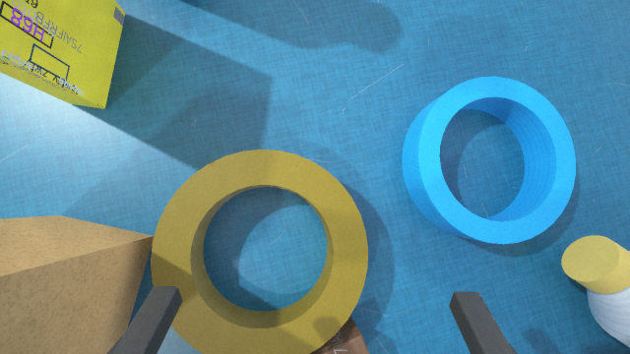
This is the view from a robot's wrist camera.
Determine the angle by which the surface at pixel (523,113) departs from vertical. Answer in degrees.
0 deg
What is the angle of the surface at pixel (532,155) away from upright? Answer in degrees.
0 deg
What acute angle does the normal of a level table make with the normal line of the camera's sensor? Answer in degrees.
8 deg
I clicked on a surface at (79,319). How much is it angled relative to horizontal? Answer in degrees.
90 deg
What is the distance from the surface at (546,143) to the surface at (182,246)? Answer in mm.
226 millimeters
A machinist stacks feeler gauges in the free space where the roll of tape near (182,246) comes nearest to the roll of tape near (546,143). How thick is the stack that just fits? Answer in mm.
41 millimeters
